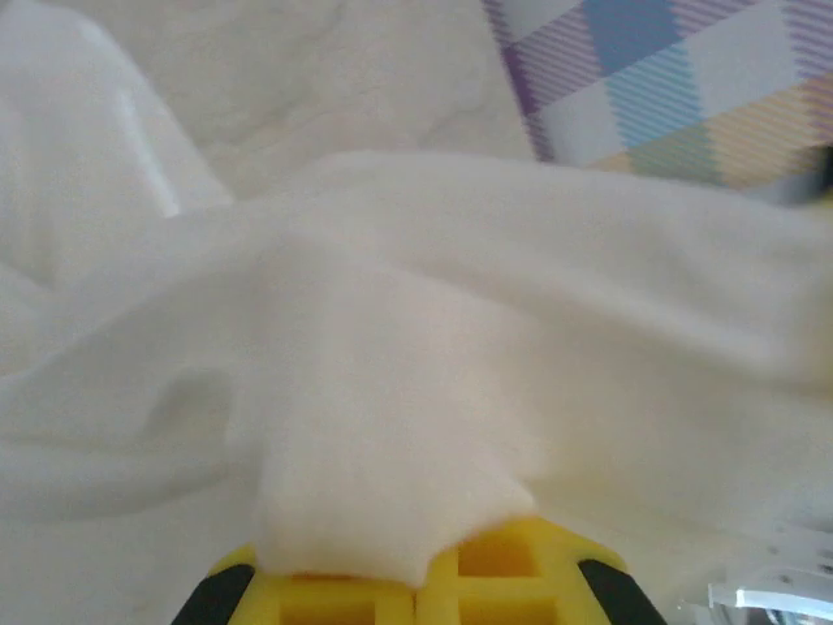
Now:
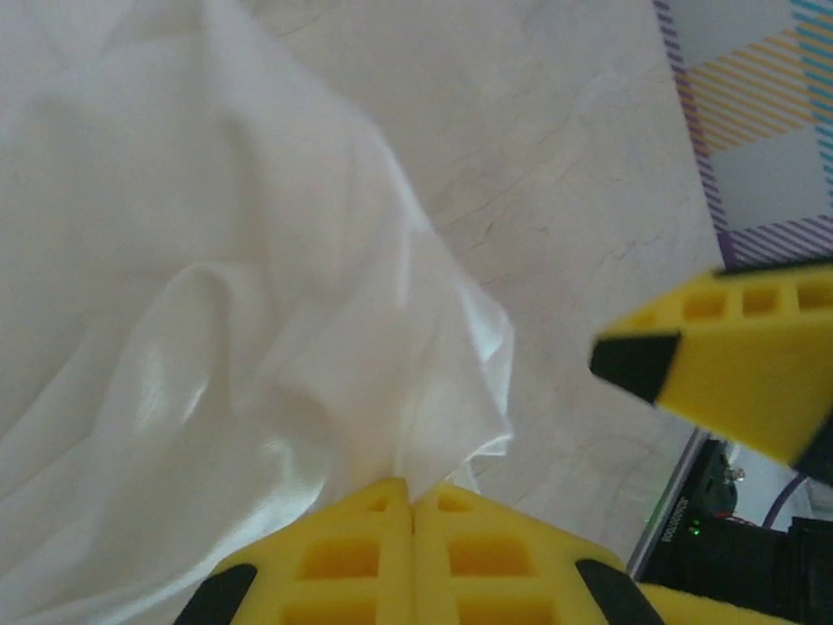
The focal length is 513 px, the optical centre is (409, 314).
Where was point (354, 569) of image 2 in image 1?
on the gripper
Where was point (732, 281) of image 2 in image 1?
moved
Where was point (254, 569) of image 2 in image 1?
on the gripper
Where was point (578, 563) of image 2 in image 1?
on the gripper
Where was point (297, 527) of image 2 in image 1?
on the gripper
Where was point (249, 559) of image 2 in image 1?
on the gripper
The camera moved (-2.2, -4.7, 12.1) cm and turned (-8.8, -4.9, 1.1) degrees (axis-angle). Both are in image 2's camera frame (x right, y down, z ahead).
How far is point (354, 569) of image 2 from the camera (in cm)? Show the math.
Same point in image 1: it moves with the camera, so can't triangulate
Depth ≈ 7.2 cm
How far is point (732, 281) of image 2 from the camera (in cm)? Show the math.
Same point in image 1: it moved, so can't triangulate
Depth ≈ 12.9 cm
